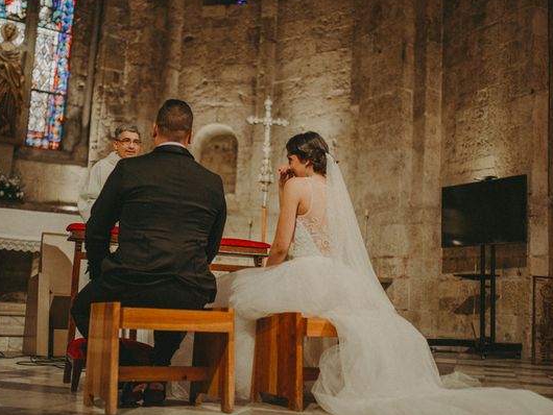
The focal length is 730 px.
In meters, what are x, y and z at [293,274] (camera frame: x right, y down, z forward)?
(0.09, 0.36, 3.92)

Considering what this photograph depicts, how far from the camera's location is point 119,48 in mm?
12485

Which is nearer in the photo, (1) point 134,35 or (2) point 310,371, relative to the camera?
(2) point 310,371

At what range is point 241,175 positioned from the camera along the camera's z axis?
40.5ft

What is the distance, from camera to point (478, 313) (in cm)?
987

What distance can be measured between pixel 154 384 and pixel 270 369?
62 centimetres

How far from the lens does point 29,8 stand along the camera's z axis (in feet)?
40.5

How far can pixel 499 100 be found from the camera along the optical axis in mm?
10072

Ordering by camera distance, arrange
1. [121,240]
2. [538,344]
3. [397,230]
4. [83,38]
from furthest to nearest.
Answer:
[83,38], [397,230], [538,344], [121,240]

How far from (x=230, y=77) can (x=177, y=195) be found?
942 centimetres

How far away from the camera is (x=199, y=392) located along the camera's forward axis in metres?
3.67

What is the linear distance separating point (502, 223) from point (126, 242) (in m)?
6.76

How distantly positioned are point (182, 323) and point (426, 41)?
28.6 feet

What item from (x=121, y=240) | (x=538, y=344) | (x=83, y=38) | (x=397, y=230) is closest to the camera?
(x=121, y=240)

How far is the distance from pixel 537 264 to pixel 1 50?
27.9ft

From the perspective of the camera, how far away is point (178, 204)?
350 cm

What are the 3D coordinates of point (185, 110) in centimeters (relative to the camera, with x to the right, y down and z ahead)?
(-46, -49, 369)

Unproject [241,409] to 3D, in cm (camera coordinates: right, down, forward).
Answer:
(-17, 100, 362)

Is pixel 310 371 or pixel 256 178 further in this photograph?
pixel 256 178

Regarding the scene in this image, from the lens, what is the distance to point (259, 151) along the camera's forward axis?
12.2 meters

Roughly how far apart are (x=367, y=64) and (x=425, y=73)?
96cm

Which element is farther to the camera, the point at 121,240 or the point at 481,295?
the point at 481,295

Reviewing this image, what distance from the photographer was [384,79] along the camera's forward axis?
11.0 metres
